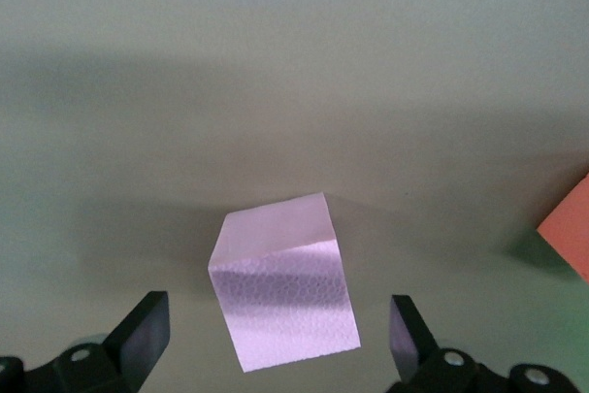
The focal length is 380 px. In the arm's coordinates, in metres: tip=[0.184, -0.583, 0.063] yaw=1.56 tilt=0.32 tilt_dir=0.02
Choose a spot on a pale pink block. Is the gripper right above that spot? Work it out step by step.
Pale pink block: pixel (276, 271)
Going straight down, the gripper lands at: (280, 307)
Gap right in the picture ~ -0.001 m
Gap up in the picture ~ 0.019 m
Picture right, in the arm's axes = (cos(yaw), sin(yaw)) = (cos(1.56), sin(1.56)) = (0.011, 1.000)
Picture up, in the arm's axes = (-sin(yaw), cos(yaw)) = (-1.000, 0.011)
Move = gap right * picture right + gap up * picture up = -0.001 * (0.011, 1.000) + 0.019 * (-1.000, 0.011) = (-0.019, -0.001) m
Goal = tip + move = (0.184, -0.583) + (-0.019, -0.001) = (0.165, -0.584) m
Distance to move = sqrt((-0.019)**2 + (-0.001)**2) = 0.019 m
Lined up (within 0.02 m)? 0.019 < 0.02, so yes
